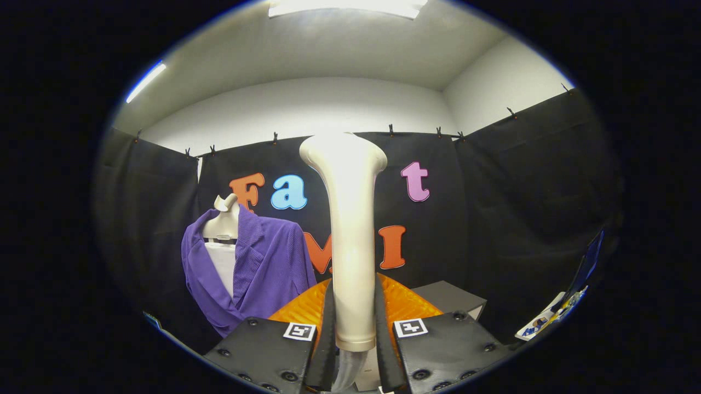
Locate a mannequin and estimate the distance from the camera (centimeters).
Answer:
[224,219], 39.5 centimeters

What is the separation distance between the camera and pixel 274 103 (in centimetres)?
125.5

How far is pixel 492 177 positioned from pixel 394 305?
1325mm

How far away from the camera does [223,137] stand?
1148mm

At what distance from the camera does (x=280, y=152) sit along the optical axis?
107.5 cm

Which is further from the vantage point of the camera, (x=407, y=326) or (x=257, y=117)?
(x=257, y=117)

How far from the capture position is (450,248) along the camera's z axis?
42.71 inches

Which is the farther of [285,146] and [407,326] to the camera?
[285,146]

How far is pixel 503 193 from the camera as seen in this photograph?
0.894 metres

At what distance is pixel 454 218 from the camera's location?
111.5cm

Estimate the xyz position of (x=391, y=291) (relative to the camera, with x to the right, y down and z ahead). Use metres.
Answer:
(0.025, 0.066, 0.104)

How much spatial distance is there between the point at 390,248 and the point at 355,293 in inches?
39.93

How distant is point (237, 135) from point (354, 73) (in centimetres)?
134.9

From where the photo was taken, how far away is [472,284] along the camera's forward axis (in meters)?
1.008

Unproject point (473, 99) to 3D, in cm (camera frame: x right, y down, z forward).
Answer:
(124.0, -124.1, 122.0)

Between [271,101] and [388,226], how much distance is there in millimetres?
1582

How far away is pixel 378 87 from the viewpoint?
4.720 ft

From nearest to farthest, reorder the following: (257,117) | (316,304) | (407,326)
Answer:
1. (407,326)
2. (316,304)
3. (257,117)
